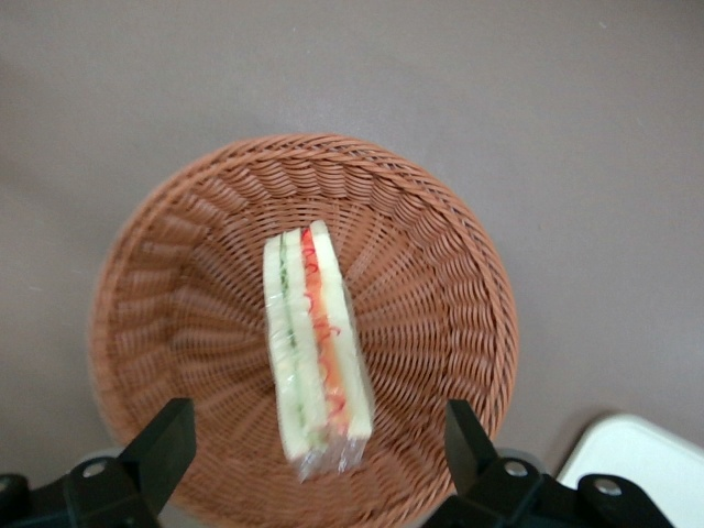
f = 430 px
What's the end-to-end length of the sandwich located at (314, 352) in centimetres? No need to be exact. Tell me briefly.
I'd put the sandwich located at (314, 352) at 15 cm.
